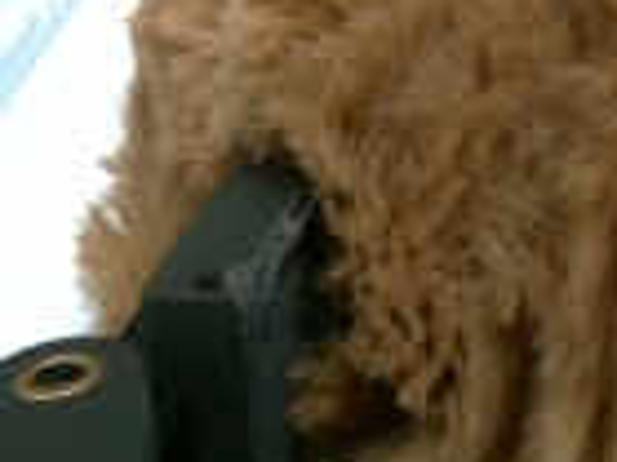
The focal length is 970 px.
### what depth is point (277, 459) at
The camera is 3.2 in from point (277, 459).

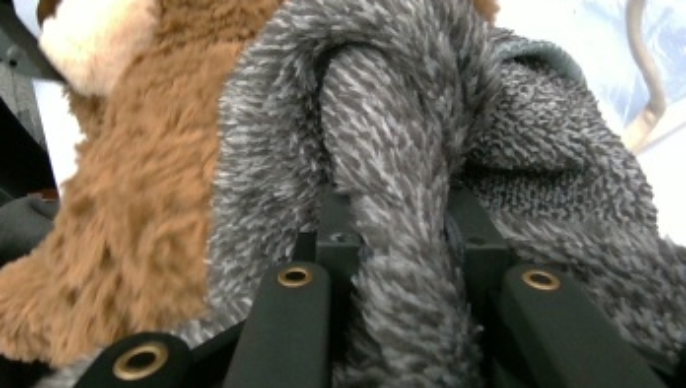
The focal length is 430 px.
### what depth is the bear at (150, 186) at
The camera is 5.9 in from the bear at (150, 186).

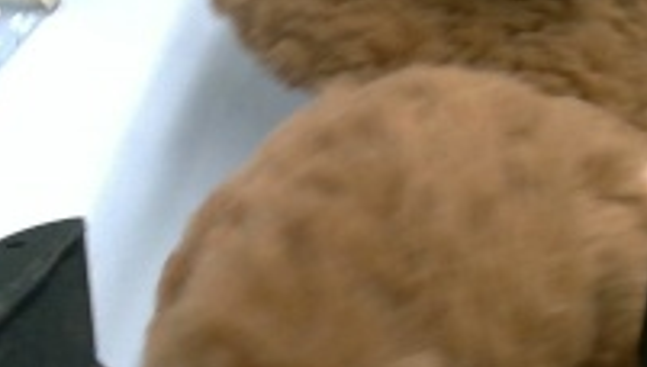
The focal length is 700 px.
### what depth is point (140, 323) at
The camera is 8.5 in from point (140, 323).

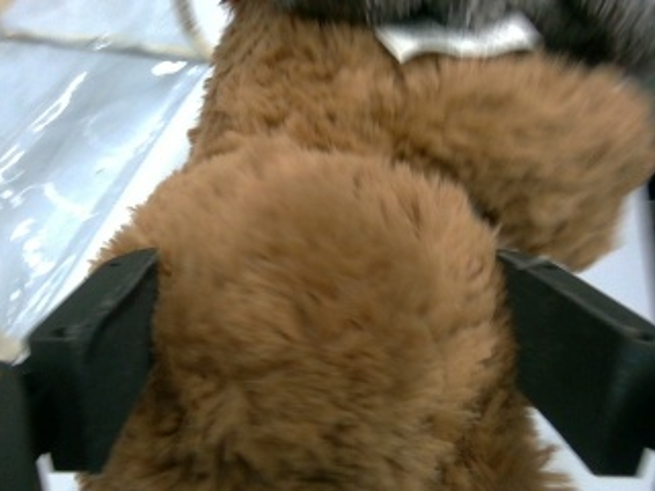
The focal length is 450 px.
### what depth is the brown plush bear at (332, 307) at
The camera is 3.2 in from the brown plush bear at (332, 307).

